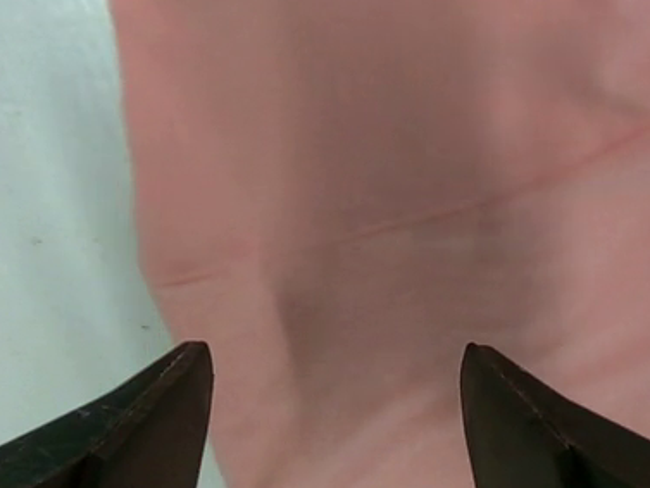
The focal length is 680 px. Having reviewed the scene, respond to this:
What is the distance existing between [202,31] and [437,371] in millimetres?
116

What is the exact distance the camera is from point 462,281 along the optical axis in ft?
0.620

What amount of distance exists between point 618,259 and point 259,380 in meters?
0.109

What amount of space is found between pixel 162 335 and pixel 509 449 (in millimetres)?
124

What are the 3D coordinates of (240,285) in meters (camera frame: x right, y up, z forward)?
(-0.024, -0.012, 0.193)

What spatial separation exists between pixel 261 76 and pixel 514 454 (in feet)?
0.350

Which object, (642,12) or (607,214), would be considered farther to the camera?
(607,214)

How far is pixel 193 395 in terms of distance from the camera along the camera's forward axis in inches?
5.26

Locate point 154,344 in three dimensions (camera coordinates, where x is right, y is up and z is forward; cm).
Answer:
(-5.1, -3.0, 20.4)

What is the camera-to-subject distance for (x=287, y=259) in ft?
0.618

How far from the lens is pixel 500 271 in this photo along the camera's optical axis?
0.187m

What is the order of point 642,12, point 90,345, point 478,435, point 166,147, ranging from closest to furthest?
point 478,435 → point 642,12 → point 166,147 → point 90,345

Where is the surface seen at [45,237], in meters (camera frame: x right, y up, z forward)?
(-0.078, 0.002, 0.190)

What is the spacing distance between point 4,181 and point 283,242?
7.6cm

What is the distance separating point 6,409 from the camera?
0.218m

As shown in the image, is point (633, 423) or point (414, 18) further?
point (633, 423)

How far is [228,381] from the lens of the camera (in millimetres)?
208

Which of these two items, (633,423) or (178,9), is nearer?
(178,9)

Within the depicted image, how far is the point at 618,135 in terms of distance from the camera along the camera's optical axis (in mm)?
168

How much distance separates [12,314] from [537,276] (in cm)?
15.2

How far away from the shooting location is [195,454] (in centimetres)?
13.6

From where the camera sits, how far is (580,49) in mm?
159

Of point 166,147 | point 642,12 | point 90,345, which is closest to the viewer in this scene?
point 642,12
